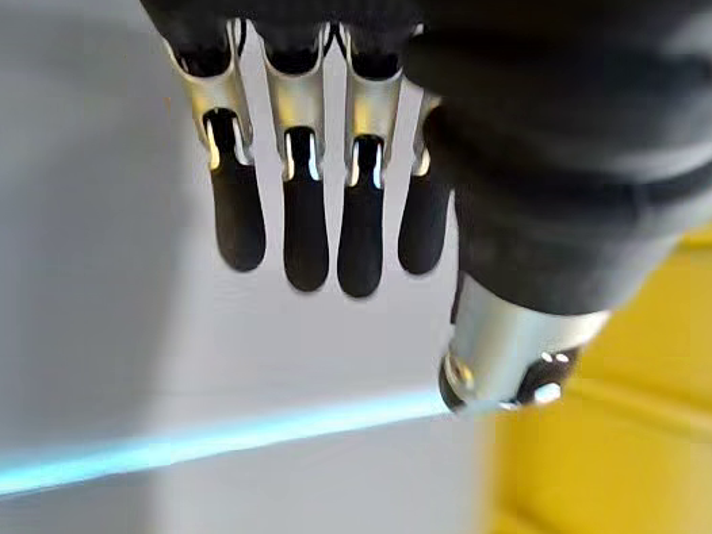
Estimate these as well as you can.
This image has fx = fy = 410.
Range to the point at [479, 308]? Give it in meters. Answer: ~0.096m.
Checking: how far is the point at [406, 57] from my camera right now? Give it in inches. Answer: ~2.7in.
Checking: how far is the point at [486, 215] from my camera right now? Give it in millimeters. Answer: ~76mm.
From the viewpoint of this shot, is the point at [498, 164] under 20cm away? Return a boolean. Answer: True
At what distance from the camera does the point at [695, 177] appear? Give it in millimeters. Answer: ~63mm.
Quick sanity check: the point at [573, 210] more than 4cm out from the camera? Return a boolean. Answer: True
